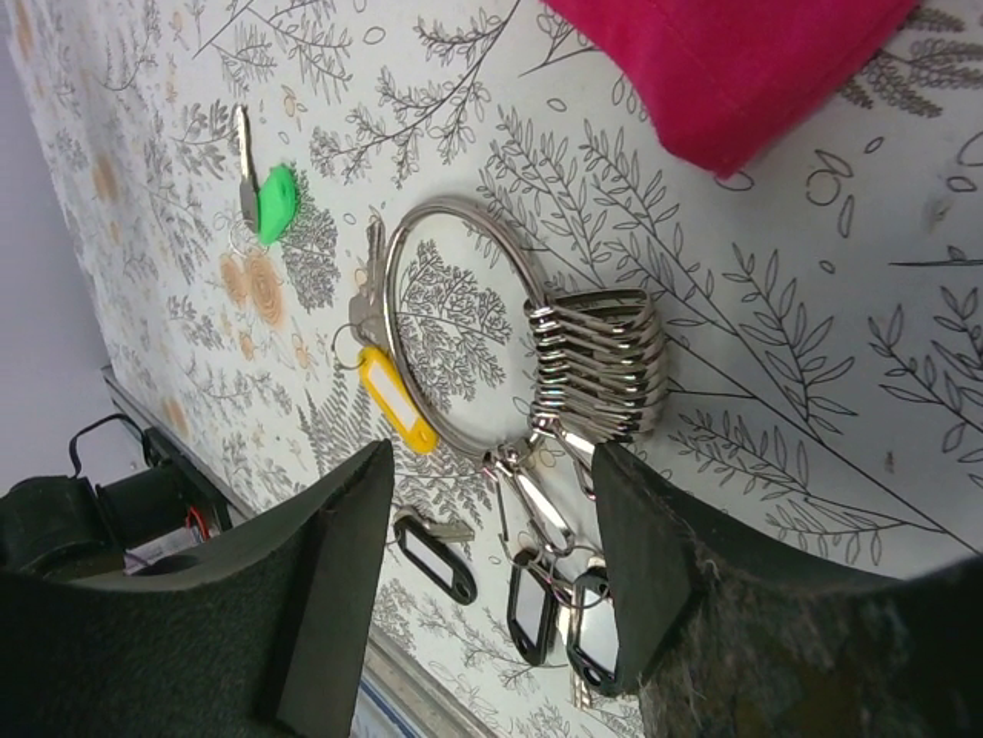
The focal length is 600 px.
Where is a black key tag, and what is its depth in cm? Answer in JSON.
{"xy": [530, 618], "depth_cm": 21.1}
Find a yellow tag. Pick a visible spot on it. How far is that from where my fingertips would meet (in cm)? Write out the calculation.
Where the fingertips would meet: pixel (494, 451), depth ~ 14.9 cm
Yellow tag: pixel (377, 372), depth ~ 23.3 cm
Forward = object depth - fingertip depth = 23.3 - 14.9 = 8.4 cm
Right of the fingertips ~ -4.6 cm
Down from the fingertips ~ -2.0 cm
Total distance = sqrt(forward**2 + right**2 + down**2) = sqrt(8.4**2 + (-4.6)**2 + (-2.0)**2) = 9.8 cm
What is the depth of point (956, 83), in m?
0.087
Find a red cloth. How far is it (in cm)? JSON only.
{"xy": [725, 73], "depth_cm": 9.7}
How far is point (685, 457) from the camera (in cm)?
14.3
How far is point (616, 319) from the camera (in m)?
0.139
